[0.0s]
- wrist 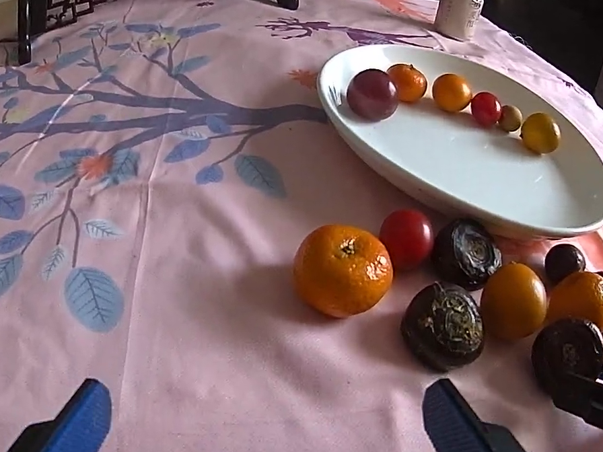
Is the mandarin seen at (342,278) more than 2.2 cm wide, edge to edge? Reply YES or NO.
YES
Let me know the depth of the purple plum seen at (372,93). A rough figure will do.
The camera is 28 cm from the purple plum seen at (372,93).
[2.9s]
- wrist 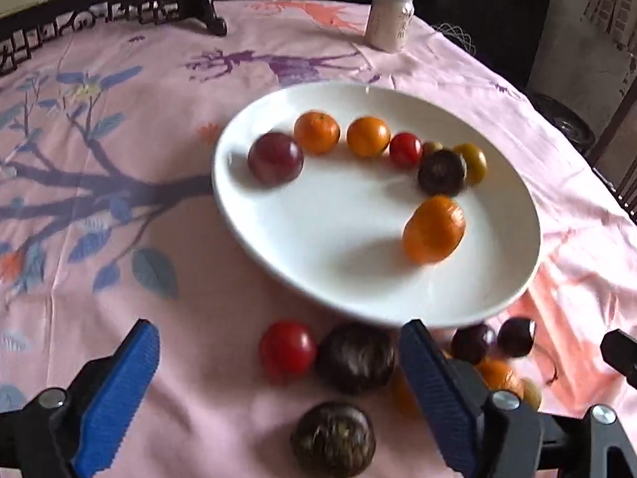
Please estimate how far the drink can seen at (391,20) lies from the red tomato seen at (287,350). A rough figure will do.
It's about 49 cm.
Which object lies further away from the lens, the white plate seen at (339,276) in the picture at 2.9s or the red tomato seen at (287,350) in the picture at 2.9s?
The white plate, I'd say.
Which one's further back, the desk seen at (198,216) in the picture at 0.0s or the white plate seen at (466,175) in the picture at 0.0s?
The white plate.
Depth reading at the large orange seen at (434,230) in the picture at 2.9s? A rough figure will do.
22 cm.
